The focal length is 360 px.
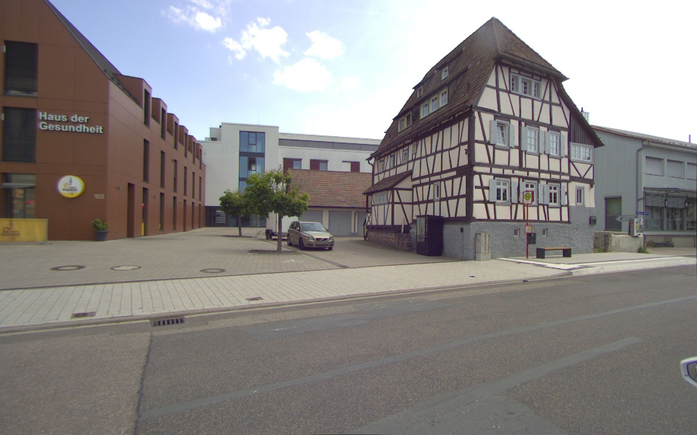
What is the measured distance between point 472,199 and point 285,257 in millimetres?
8630

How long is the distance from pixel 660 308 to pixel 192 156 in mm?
37852

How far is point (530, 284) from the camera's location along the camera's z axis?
9.46 meters

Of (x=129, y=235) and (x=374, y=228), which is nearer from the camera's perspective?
(x=129, y=235)

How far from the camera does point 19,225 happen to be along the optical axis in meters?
13.9

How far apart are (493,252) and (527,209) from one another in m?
3.07

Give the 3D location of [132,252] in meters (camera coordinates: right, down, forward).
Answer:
(-7.41, 1.04, 12.10)

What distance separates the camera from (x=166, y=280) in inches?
341

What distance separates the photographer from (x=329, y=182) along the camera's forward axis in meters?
34.1

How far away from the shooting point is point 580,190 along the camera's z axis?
784 inches

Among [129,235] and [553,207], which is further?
[553,207]

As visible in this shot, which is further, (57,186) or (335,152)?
(335,152)

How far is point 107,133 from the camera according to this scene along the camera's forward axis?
676 inches

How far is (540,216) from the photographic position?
1819 centimetres

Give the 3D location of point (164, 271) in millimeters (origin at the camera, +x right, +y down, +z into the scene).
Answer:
(-4998, 1326, 9573)

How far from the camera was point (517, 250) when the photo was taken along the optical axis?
17.5m

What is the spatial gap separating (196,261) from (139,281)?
2800mm

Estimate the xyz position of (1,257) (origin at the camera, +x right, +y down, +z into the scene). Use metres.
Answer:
(-9.80, 1.01, 10.01)

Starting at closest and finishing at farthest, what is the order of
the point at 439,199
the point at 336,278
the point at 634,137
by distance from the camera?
1. the point at 336,278
2. the point at 439,199
3. the point at 634,137

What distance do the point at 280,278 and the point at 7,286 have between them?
5633 mm

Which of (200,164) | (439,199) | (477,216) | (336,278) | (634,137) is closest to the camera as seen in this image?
(336,278)

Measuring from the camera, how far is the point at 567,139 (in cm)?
1939

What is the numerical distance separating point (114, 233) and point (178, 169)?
1475 cm
